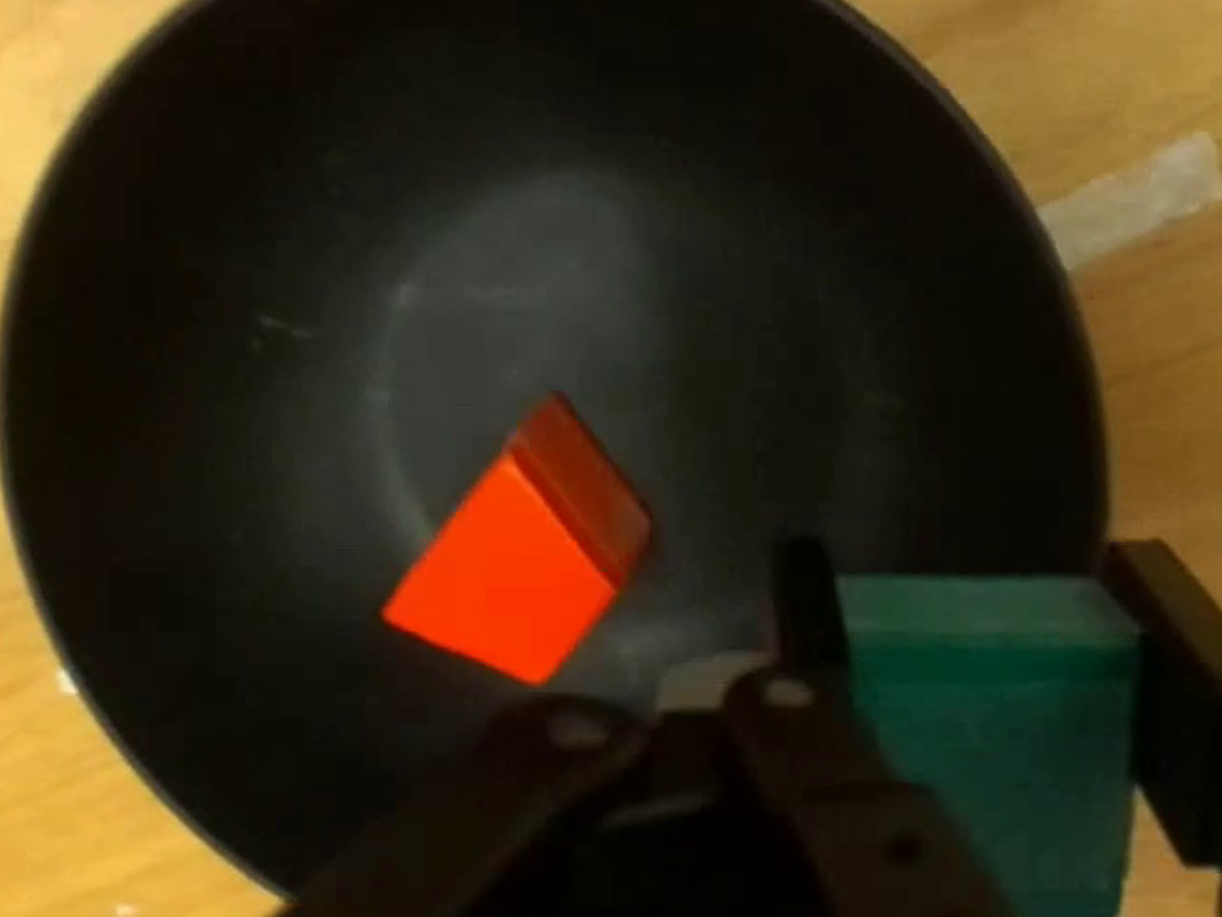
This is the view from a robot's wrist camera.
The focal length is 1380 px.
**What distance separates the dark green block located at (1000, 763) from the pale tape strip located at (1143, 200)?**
About 135 mm

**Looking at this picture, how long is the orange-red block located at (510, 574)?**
About 47 mm

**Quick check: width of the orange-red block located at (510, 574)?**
About 32 mm

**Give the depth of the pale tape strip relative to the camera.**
About 247 mm

